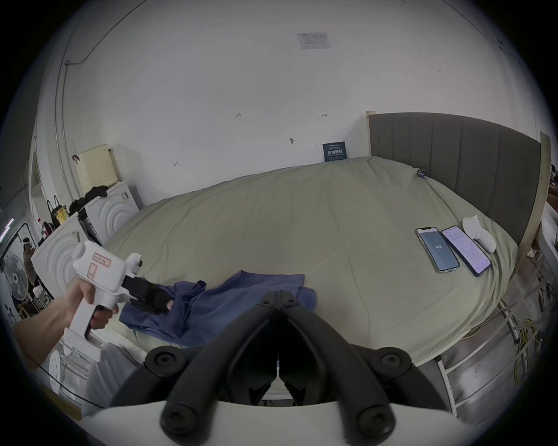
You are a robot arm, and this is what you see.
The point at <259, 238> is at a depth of 45.3 cm.
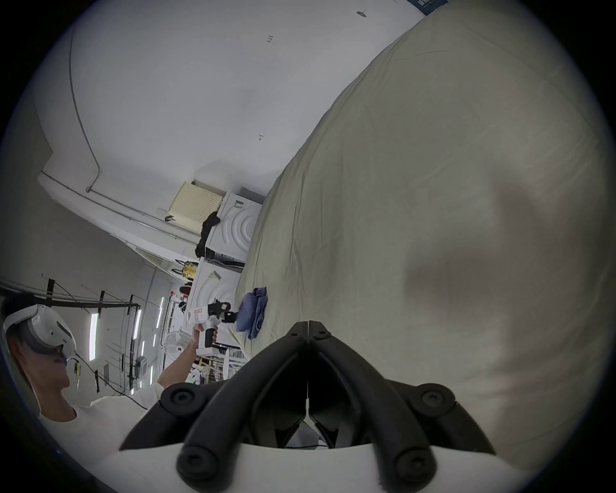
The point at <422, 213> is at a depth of 17.1 cm.
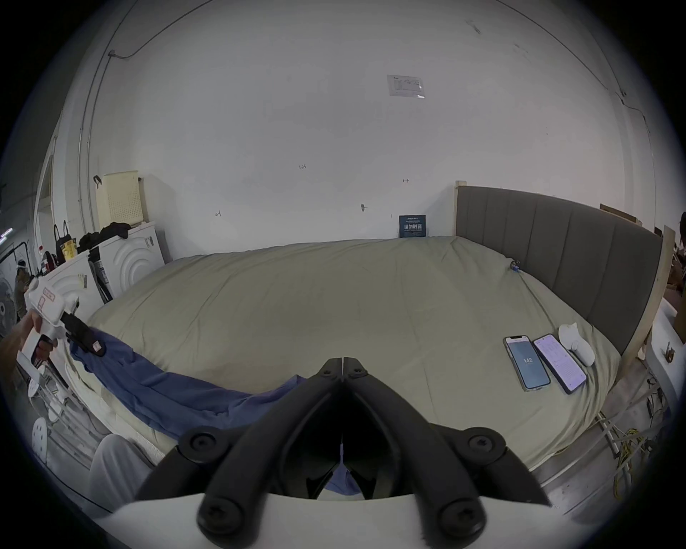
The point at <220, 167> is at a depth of 108.1 cm.
